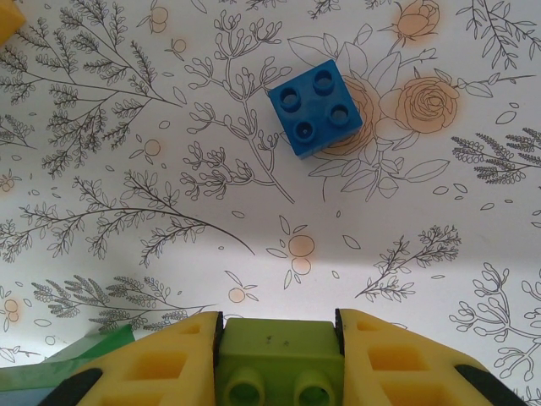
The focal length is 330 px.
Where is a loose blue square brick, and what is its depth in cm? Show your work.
Location: (314, 106)
Endpoints: (299, 75), (332, 144)
Span in pixels = √((332 − 299)² + (144 − 75)²) = 76 px
Actual span ≈ 3.3 cm
Distance = focal length × actual span ÷ span in pixels = 330 × 3.3 ÷ 76 = 14.3 cm
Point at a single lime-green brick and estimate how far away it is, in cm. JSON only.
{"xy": [278, 342], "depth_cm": 8.1}
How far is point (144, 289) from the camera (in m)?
0.18
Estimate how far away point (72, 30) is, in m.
0.18
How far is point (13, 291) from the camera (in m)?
0.19
